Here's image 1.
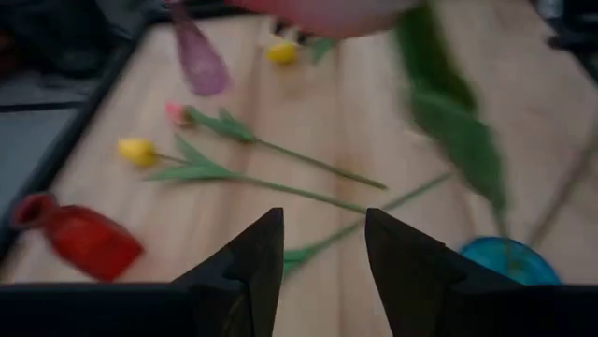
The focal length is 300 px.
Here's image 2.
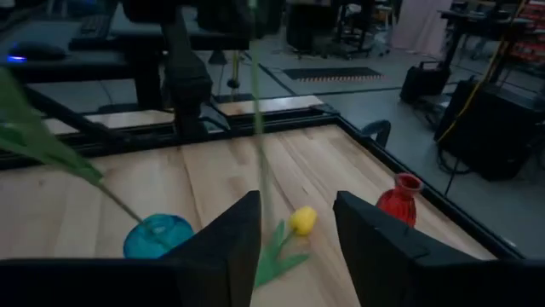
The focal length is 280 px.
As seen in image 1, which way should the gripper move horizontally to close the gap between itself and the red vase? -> left
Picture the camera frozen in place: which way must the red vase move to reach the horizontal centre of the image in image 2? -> left
